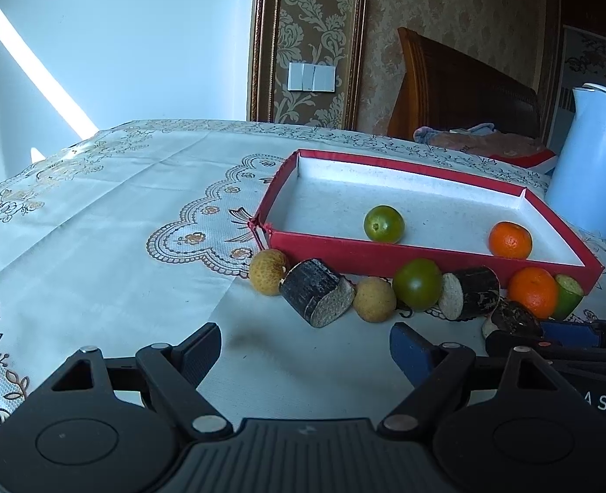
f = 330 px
What's the depth to pixel [144, 186]?
(A) 9.7 centimetres (B) 65.6 centimetres (C) 34.6 centimetres (D) 18.3 centimetres
=> C
how far between pixel [169, 25] and pixel [443, 147]
(A) 97.3 centimetres (B) 167.6 centimetres (C) 288.6 centimetres
=> A
Now determine: pixel [124, 350] or pixel [443, 147], which is farther from the camera?
(A) pixel [443, 147] (B) pixel [124, 350]
=> A
